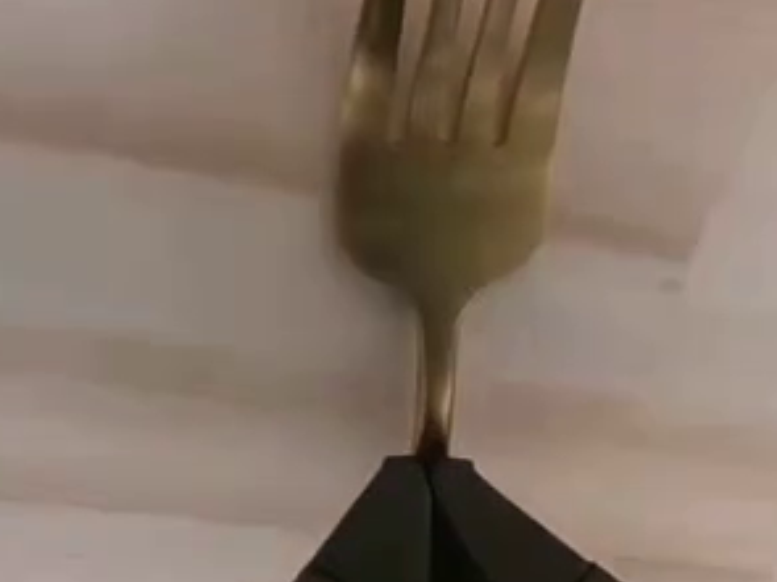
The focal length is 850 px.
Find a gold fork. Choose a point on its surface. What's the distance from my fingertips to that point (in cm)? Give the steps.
Where the fingertips would meet: at (435, 491), depth: about 10.9 cm
Gold fork: at (441, 167), depth: about 9.8 cm
Forward = object depth - fingertip depth = 9.8 - 10.9 = -1.1 cm
Right of the fingertips: about 0.0 cm
Down from the fingertips: about -3.9 cm
Straight-line distance = sqrt(forward^2 + right^2 + down^2) = sqrt((-1.1)^2 + 0.0^2 + (-3.9)^2) = 4.1 cm
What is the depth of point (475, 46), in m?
0.09
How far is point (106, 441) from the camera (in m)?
0.12
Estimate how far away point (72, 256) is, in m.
0.11
